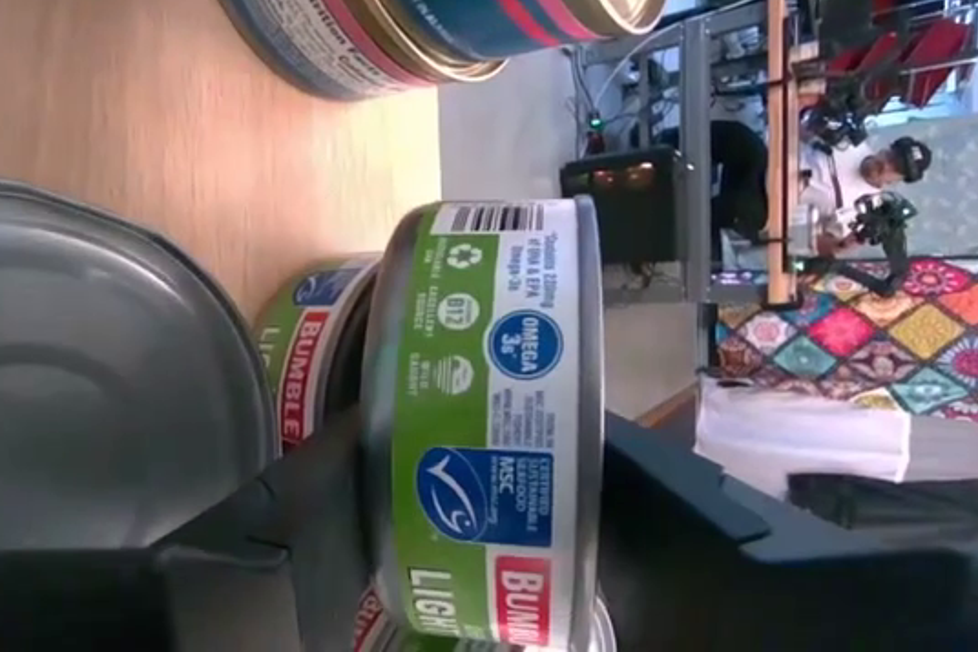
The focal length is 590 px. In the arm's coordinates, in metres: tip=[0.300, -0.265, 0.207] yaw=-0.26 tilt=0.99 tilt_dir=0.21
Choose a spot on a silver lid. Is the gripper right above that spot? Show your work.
Silver lid: pixel (13, 380)
Going straight down, the gripper lands at: (313, 407)
Offset right in the picture ≈ -0.055 m
Offset up in the picture ≈ 0.008 m
Picture right, in the arm's axes = (cos(yaw), sin(yaw)) = (cos(-0.26), sin(-0.26)) = (0.966, -0.257)
Picture up, in the arm's axes = (-sin(yaw), cos(yaw)) = (0.257, 0.966)
Move = offset right × picture right + offset up × picture up = -0.055 × (0.966, -0.257) + 0.008 × (0.257, 0.966) = (-0.051, 0.022) m
Target = tip + move = (0.300, -0.265) + (-0.051, 0.022) = (0.249, -0.243) m
Distance to move = √((-0.051)² + 0.022²) = 0.056 m
Lined up (within 0.02 m)? 0.056 ≥ 0.02, so no
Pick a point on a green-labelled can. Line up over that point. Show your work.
Green-labelled can: pixel (495, 362)
Going straight down, the gripper lands at: (313, 407)
Offset right in the picture ≈ -0.023 m (measured in the arm's xy plane; from this camera angle, the point appears right of the landing spot)
Offset up in the picture ≈ 0.013 m
Picture right, in the arm's axes = (cos(yaw), sin(yaw)) = (cos(-0.26), sin(-0.26)) = (0.966, -0.257)
Picture up, in the arm's axes = (-sin(yaw), cos(yaw)) = (0.257, 0.966)
Move = offset right × picture right + offset up × picture up = -0.023 × (0.966, -0.257) + 0.013 × (0.257, 0.966) = (-0.019, 0.018) m
Target = tip + move = (0.300, -0.265) + (-0.019, 0.018) = (0.281, -0.247) m
Distance to move = √((-0.019)² + 0.018²) = 0.026 m
Lined up already (within 0.02 m)? 0.026 ≥ 0.02, so no
